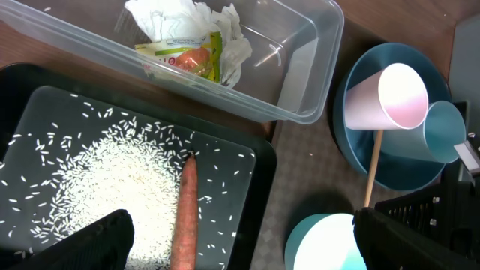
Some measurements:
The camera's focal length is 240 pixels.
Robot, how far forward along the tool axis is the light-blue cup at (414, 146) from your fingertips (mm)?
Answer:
It's 191 millimetres.
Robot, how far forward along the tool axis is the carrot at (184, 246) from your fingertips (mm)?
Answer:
It's 104 millimetres.
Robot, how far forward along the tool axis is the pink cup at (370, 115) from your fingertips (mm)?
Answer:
It's 194 millimetres.
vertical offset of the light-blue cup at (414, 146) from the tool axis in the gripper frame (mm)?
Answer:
You'd move 71 millimetres down.
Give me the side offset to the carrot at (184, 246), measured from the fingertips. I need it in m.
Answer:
0.059 metres left.
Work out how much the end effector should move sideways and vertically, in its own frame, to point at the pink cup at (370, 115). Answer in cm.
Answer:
It's 15.1 centimetres right and 3.1 centimetres down.
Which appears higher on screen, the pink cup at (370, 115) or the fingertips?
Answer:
The pink cup at (370, 115) is higher in the frame.
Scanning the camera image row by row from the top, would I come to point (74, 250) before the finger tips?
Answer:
No.
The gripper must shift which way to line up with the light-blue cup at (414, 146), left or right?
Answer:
Easy: right.
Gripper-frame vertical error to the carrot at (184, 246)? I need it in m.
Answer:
It's 0.141 metres down in the gripper's frame.
